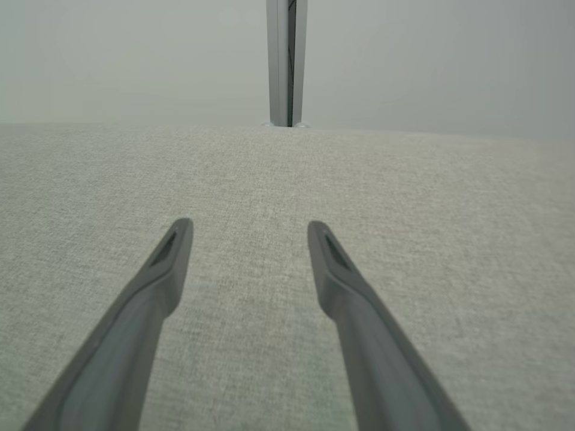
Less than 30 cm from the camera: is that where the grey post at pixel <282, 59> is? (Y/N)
N
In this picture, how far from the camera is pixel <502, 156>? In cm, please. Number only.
25.2
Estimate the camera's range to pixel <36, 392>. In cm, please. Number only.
9.8
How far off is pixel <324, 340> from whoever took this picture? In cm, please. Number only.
12.1
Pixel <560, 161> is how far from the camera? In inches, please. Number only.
9.7
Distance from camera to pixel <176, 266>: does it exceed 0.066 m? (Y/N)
Y
